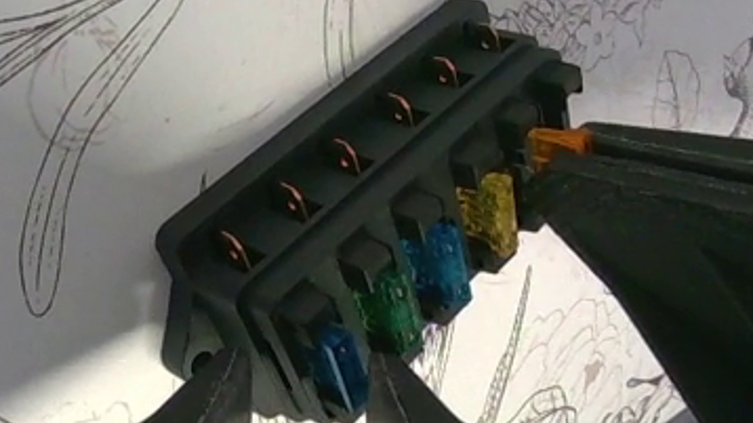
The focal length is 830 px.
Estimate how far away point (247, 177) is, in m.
0.158
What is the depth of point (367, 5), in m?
0.172
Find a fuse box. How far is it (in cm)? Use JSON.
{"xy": [346, 238], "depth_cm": 15.2}
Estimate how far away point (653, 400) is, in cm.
36.3
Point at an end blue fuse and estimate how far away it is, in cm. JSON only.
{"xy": [337, 360], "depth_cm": 14.8}
